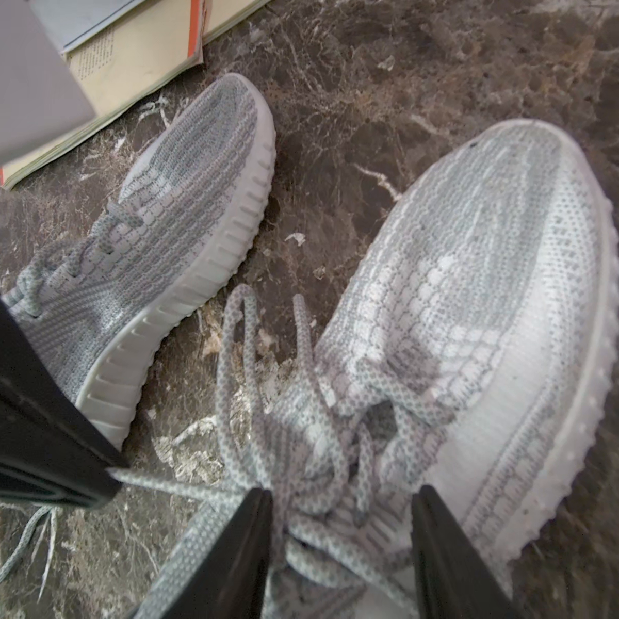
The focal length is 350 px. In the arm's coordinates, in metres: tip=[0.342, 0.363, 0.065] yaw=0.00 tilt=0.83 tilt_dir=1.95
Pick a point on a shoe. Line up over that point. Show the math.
Shoe: at (98, 308)
Where the gripper would land: (339, 508)
Offset right in the image ≈ -0.137 m
Offset up in the image ≈ 0.072 m
Image right, in the arm's axes = (cos(yaw), sin(yaw)) = (cos(0.00), sin(0.00)) = (1.000, 0.000)
Image up, in the arm's axes = (-sin(yaw), cos(yaw)) = (0.000, 1.000)
Move = offset right * image right + offset up * image up = -0.137 * (1.000, 0.000) + 0.072 * (0.000, 1.000) = (-0.137, 0.072) m
Target = tip + move = (0.342, 0.363) + (-0.137, 0.072) = (0.205, 0.435) m
Length of the move = sqrt((-0.137)^2 + 0.072^2) = 0.155 m
Already lined up (within 0.02 m)? 0.155 >= 0.02, so no
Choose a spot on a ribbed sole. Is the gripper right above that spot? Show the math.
Ribbed sole: at (109, 396)
Where the gripper would land: (339, 508)
Offset right in the image ≈ -0.145 m
Offset up in the image ≈ 0.033 m
Image right, in the arm's axes = (cos(yaw), sin(yaw)) = (cos(0.00), sin(0.00)) = (1.000, 0.000)
Image up, in the arm's axes = (-sin(yaw), cos(yaw)) = (0.000, 1.000)
Move = offset right * image right + offset up * image up = -0.145 * (1.000, 0.000) + 0.033 * (0.000, 1.000) = (-0.145, 0.033) m
Target = tip + move = (0.342, 0.363) + (-0.145, 0.033) = (0.197, 0.396) m
Length of the move = sqrt((-0.145)^2 + 0.033^2) = 0.149 m
Lined up (within 0.02 m)? 0.149 >= 0.02, so no
